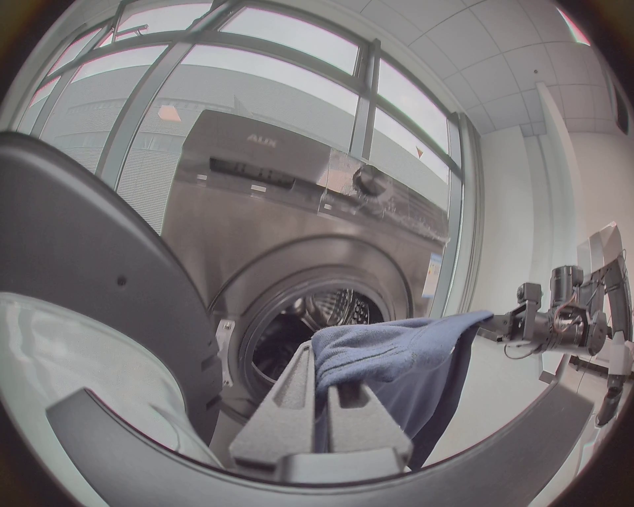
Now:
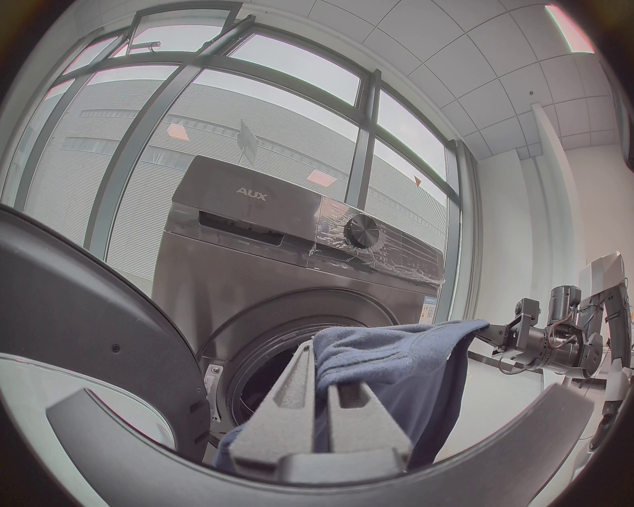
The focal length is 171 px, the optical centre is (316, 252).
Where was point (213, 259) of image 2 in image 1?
[223, 205]
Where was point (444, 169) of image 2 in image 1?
[446, 141]
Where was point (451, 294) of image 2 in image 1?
[452, 269]
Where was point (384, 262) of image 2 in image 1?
[392, 212]
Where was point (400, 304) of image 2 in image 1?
[407, 257]
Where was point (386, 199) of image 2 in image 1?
[387, 171]
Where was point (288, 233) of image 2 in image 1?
[299, 177]
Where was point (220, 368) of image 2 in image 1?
[231, 324]
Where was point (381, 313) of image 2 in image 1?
[390, 266]
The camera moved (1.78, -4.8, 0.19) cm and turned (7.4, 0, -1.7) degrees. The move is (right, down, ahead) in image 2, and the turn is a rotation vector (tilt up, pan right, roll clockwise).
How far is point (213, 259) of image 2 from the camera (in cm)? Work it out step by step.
Same point in image 1: (223, 205)
Lens distortion: too large to triangulate
Estimated depth: about 21.0 cm
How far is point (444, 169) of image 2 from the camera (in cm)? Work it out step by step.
Same point in image 1: (446, 141)
Lens distortion: too large to triangulate
Estimated depth: about 184.3 cm
